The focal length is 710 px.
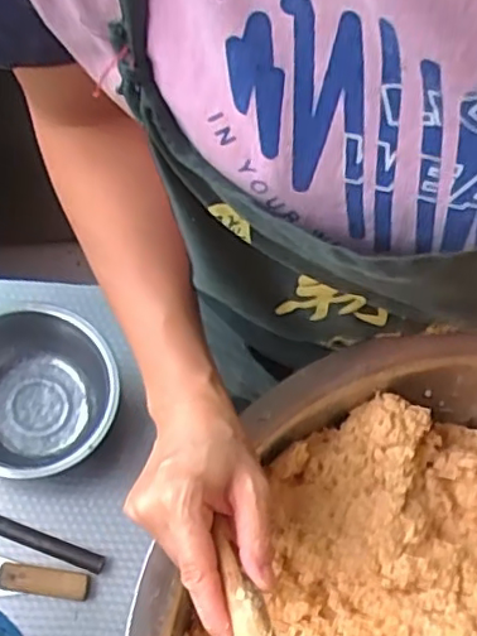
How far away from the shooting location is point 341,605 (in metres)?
0.454

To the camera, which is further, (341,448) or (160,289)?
(341,448)

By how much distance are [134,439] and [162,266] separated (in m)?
0.386

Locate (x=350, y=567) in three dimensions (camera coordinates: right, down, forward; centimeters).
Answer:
(7.6, 16.9, 46.4)

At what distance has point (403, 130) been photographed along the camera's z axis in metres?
0.267

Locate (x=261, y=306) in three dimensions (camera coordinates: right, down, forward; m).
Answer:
(0.013, -0.004, 0.439)

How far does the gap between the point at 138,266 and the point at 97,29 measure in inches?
6.68

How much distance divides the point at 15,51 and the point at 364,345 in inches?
10.54

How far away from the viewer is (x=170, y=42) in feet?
0.900

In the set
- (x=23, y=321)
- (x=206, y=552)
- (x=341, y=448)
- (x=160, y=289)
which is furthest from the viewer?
(x=23, y=321)

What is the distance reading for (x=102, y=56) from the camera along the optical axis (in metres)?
0.305

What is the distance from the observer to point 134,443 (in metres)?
0.775

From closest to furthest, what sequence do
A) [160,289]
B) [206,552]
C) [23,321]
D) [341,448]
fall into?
[206,552]
[160,289]
[341,448]
[23,321]

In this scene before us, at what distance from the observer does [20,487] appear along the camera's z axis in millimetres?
741

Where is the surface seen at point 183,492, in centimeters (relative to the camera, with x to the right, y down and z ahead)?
(-2.9, 9.3, 36.2)

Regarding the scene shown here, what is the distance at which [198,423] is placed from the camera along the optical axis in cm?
40.1

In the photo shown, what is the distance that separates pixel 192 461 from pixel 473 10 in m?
0.237

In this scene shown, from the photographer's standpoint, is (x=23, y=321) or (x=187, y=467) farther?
(x=23, y=321)

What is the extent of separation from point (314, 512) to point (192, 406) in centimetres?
13.5

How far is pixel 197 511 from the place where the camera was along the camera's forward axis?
0.360 meters

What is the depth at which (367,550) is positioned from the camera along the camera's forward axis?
1.526 feet

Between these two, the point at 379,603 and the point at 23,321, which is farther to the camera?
the point at 23,321

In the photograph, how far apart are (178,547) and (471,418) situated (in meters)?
0.291
